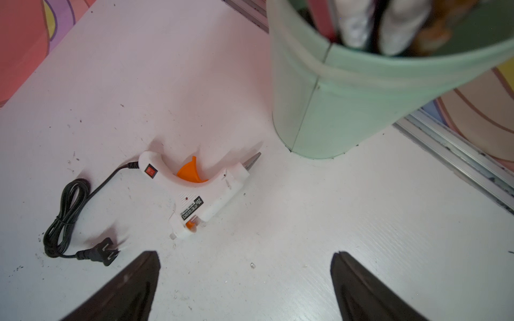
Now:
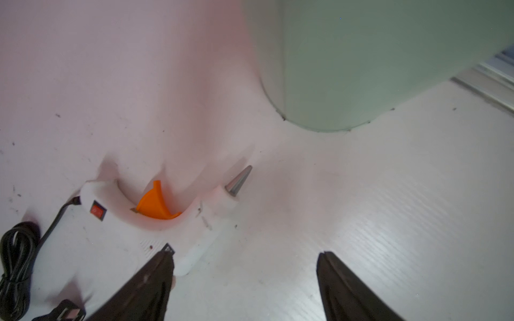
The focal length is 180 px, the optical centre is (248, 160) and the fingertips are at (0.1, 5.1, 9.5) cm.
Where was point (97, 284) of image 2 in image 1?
[132, 231]
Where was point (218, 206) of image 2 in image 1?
[237, 174]
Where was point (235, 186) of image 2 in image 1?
[248, 164]
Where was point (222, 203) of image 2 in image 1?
[240, 172]
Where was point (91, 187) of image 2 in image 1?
[148, 155]
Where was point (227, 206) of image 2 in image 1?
[243, 175]
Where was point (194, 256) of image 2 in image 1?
[216, 207]
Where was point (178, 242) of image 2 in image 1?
[206, 196]
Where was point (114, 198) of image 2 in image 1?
[162, 165]
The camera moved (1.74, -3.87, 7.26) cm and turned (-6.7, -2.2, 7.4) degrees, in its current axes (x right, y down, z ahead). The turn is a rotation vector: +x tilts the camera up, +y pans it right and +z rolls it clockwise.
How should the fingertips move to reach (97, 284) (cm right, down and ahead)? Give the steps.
Match in image 1: (132, 231)
Lens distortion: small
With the camera's turn undone = (132, 231) rotated by (6.7, 2.2, -7.4) degrees = (154, 219)
Parallax in y = 219 - 284 = -65 px
Pixels from centre = 219 - 160 = 59 px
Depth = (focal length · move down - pixels from centre · move ahead) / parallax = (180 · (-3.87) - 59 · 7.26) / (-65) = (-696.6 - 428.34) / (-65) = -1124.94 / (-65) = 17.3 cm
Right of the camera ≈ -14.5 cm
Down from the camera ≈ 11.2 cm
Offset = (right, down, depth) - fingertips = (-14.5, 11.2, 17.3) - (0.1, 5.1, 9.5) = (-14.6, 6.1, 7.8) cm
Between the fingers? no
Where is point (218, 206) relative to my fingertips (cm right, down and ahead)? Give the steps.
Match in image 1: (237, 174)
Lens distortion: small
With the camera's turn undone = (237, 174) rotated by (6.7, 2.2, -7.4) degrees = (244, 154)
Parallax in y = 154 - 206 = -52 px
Pixels from centre = 154 - 160 = -6 px
Depth = (focal length · move down - pixels from centre · move ahead) / parallax = (180 · (-3.87) - (-6) · 7.26) / (-52) = (-696.6 - (-43.56)) / (-52) = -653.04 / (-52) = 12.6 cm
Right of the camera ≈ -2.1 cm
Down from the camera ≈ 3.0 cm
Offset = (right, down, depth) - fingertips = (-2.1, 3.0, 12.6) - (0.1, 5.1, 9.5) = (-2.2, -2.1, 3.1) cm
Between the fingers? no
